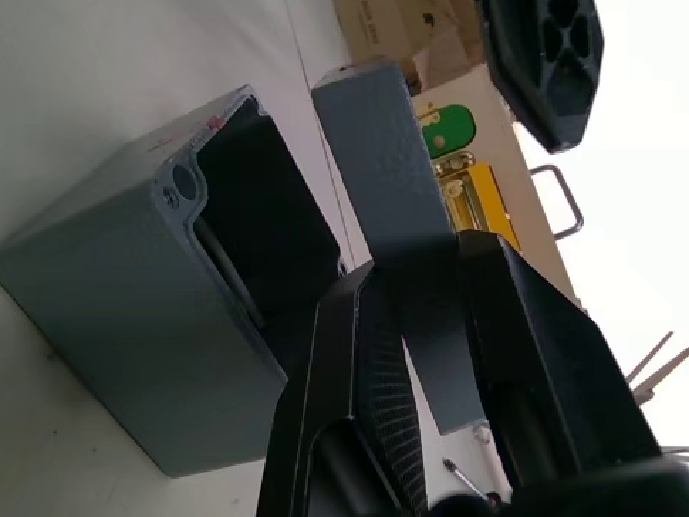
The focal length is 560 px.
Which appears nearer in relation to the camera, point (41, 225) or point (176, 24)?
point (41, 225)

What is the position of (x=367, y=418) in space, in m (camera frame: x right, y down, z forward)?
(0.003, 0.019, 0.067)

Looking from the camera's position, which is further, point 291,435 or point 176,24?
point 176,24

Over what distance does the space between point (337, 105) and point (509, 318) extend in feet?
0.140

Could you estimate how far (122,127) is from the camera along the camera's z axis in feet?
0.512

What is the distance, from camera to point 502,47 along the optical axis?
5.75 inches

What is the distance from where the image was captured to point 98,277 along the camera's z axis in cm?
10.4

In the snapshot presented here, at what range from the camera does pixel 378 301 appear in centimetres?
9.2

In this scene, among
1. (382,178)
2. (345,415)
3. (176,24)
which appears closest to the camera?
(345,415)

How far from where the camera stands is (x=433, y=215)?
3.64 inches

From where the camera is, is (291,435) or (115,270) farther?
(115,270)

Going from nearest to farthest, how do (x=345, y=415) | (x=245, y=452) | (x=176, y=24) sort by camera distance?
(x=345, y=415), (x=245, y=452), (x=176, y=24)

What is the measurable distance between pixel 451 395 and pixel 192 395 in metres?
0.053

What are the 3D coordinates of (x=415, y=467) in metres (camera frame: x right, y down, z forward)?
(0.010, 0.029, 0.078)

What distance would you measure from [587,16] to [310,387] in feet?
0.402

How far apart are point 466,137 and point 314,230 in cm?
37.7

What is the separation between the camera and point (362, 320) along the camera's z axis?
0.081 meters

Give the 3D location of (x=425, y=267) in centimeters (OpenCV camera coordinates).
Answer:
(1.4, 0.2, 9.5)

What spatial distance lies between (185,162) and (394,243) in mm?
50

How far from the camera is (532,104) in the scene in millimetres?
145

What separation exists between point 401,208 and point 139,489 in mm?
89

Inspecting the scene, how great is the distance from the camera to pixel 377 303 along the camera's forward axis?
0.091m

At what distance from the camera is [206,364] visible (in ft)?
0.372
